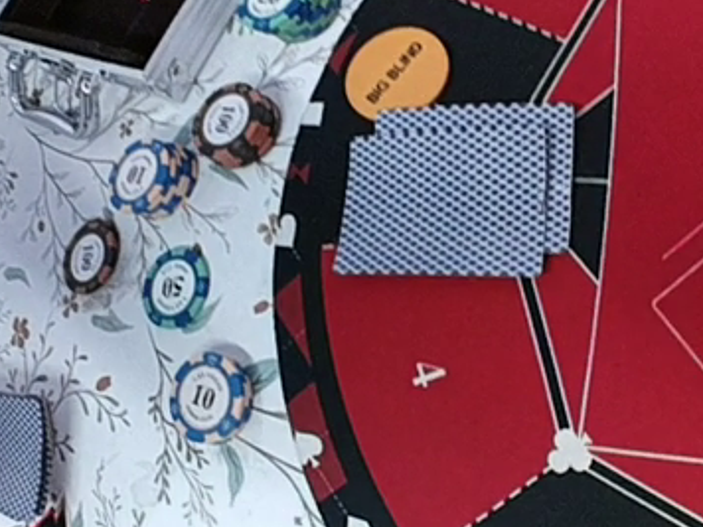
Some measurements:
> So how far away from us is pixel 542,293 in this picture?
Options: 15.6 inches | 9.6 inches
9.6 inches
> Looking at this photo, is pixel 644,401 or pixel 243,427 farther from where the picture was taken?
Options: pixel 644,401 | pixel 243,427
pixel 243,427
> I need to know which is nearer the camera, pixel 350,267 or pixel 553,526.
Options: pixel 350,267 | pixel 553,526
pixel 553,526
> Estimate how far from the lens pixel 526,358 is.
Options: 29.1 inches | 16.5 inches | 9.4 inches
9.4 inches
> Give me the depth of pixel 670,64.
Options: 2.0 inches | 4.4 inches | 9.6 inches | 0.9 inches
9.6 inches
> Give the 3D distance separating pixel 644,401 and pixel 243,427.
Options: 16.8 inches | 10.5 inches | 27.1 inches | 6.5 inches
6.5 inches
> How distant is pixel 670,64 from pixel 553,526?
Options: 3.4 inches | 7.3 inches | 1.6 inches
7.3 inches
